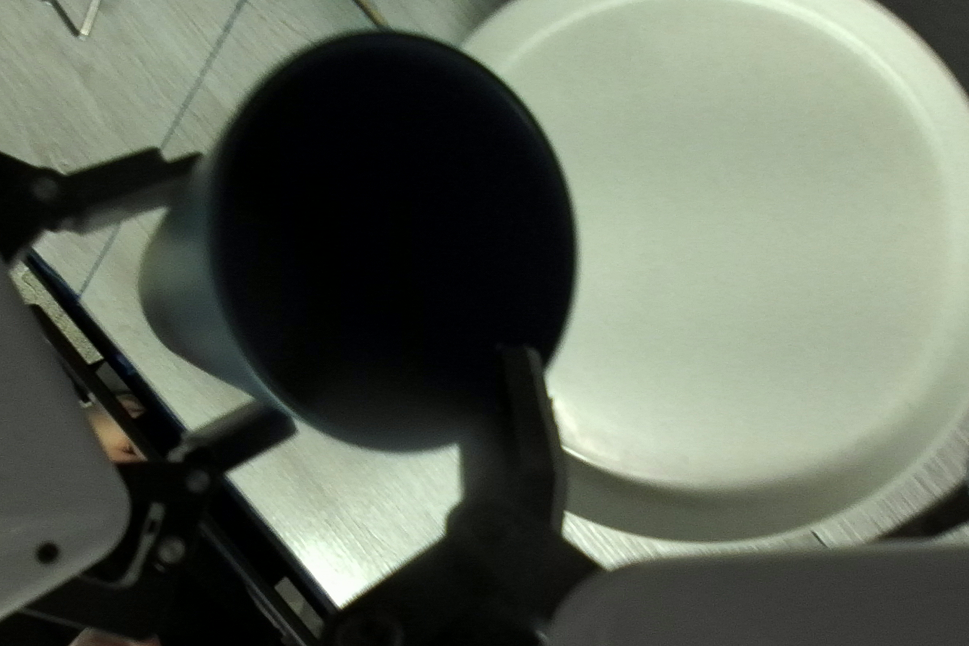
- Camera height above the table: 13.5 inches
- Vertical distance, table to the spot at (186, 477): 8.0 inches
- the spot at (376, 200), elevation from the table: 6.3 inches
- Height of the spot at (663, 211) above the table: 0.0 inches
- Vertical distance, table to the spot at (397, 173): 6.4 inches
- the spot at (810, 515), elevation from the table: 0.9 inches
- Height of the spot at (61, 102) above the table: 0.0 inches
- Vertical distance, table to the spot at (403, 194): 6.3 inches
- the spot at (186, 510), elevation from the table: 8.1 inches
